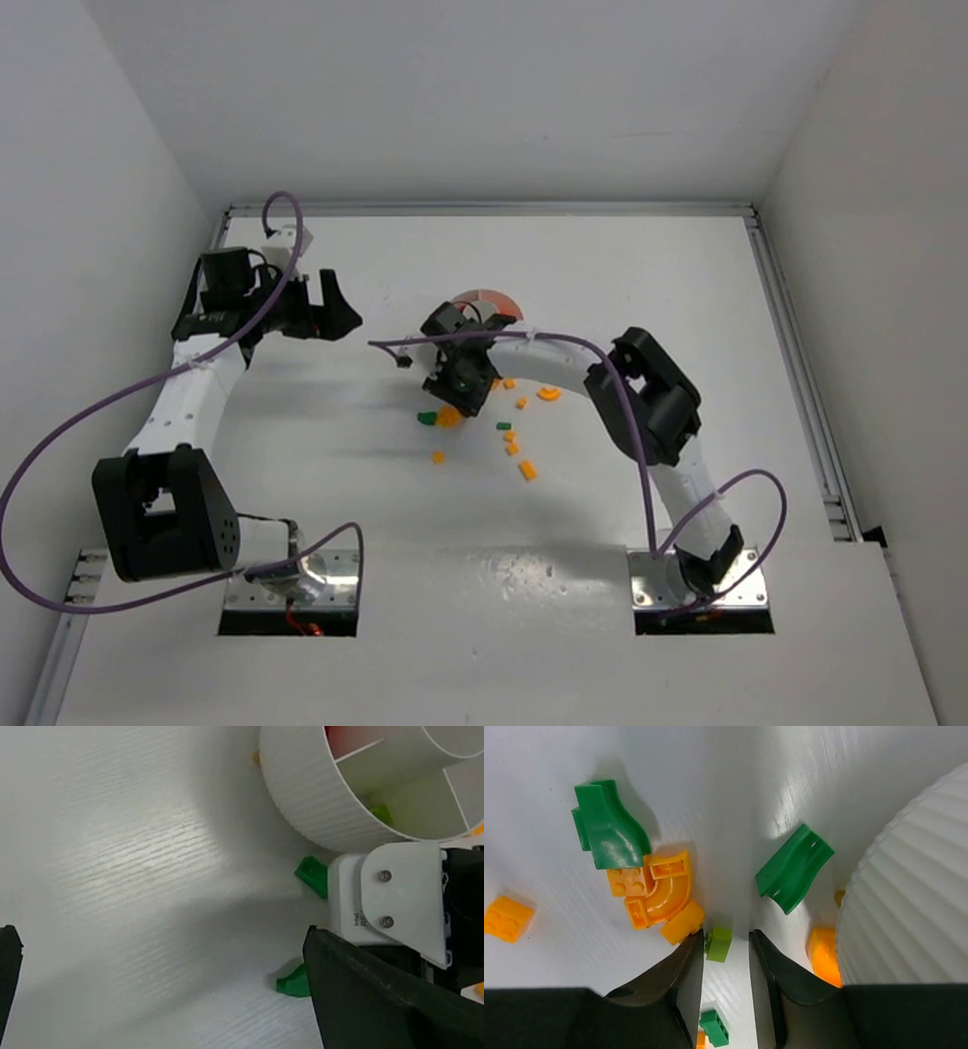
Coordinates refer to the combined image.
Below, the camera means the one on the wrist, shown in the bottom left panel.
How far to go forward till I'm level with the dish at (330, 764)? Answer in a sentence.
Depth-wise, along the approach, the dish at (330, 764) lies in front of the fingers by 14.2 centimetres.

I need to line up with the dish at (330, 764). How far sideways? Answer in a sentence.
In the left-right direction, the dish at (330, 764) is displaced from the claw by 9.0 centimetres to the right.

